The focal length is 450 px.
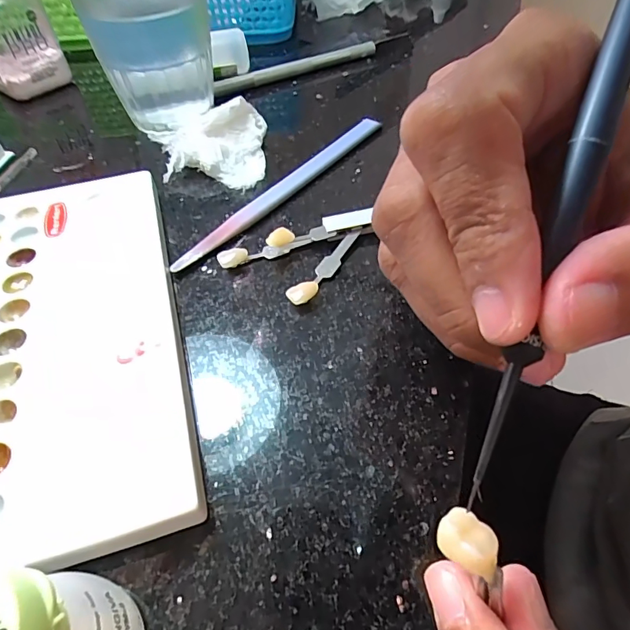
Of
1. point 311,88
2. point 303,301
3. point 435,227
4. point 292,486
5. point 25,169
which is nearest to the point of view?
point 435,227

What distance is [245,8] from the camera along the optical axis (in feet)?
1.008

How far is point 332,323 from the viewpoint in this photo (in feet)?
0.516

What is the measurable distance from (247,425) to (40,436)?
5.6 cm

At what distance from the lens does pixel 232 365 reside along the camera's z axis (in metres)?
0.148

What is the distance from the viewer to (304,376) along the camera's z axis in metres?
0.145

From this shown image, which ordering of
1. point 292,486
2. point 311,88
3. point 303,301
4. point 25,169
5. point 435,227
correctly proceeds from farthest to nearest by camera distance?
1. point 311,88
2. point 25,169
3. point 303,301
4. point 292,486
5. point 435,227

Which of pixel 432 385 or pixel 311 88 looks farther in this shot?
pixel 311 88

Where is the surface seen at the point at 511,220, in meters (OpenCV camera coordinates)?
(0.036, -0.017, 0.082)

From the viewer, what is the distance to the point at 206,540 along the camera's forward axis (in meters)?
0.114

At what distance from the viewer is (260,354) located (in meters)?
0.150

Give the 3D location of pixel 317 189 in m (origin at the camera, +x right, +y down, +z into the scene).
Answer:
(0.001, -0.058, 0.208)

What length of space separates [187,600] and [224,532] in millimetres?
16

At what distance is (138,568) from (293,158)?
18.5cm

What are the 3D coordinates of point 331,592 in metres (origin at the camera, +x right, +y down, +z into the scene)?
(0.004, 0.065, 0.106)

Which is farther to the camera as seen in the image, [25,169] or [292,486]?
[25,169]

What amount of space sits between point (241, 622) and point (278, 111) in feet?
0.805

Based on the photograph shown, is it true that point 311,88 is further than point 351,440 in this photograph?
Yes

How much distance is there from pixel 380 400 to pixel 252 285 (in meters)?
0.066

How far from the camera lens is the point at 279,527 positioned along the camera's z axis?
4.55 inches

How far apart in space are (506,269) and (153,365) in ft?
0.336

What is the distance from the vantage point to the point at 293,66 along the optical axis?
0.919ft

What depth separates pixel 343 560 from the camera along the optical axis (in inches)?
4.35
